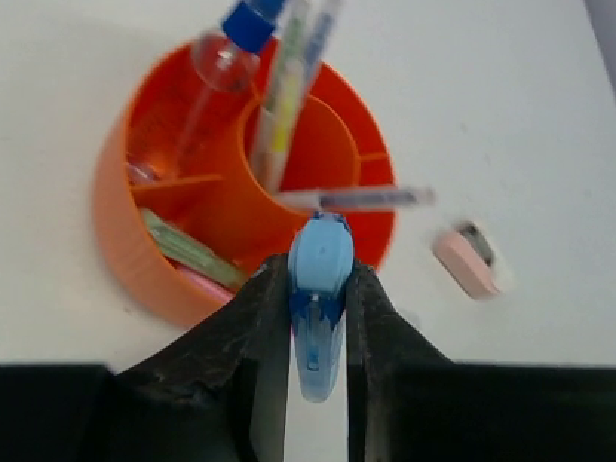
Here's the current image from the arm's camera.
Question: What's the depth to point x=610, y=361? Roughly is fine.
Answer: 0.54 m

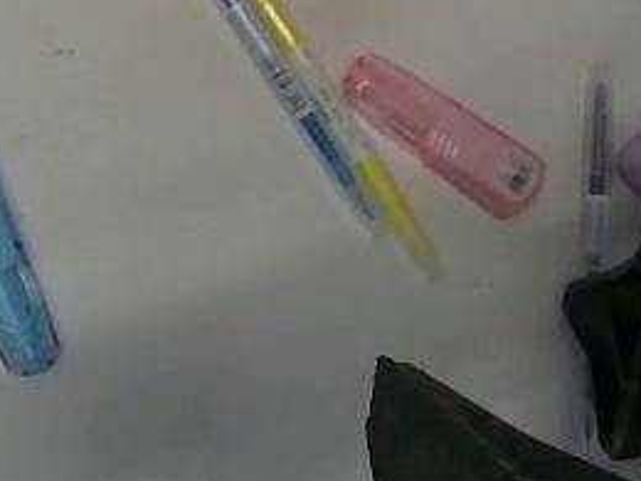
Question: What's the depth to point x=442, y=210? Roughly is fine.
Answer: 0.38 m

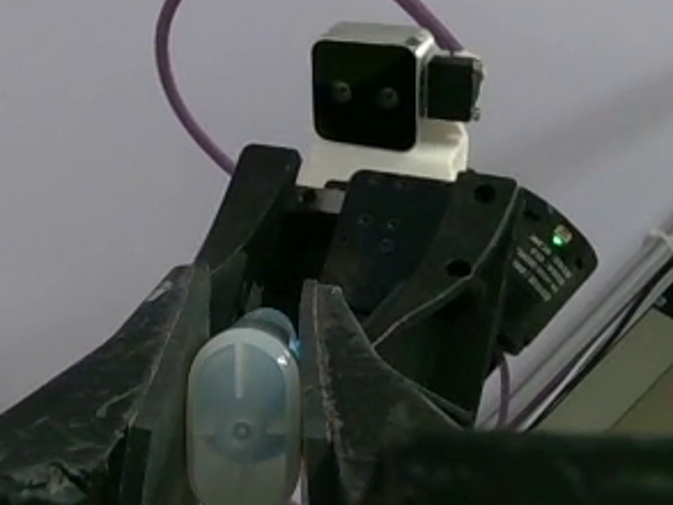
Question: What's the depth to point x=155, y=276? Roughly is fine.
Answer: 0.79 m

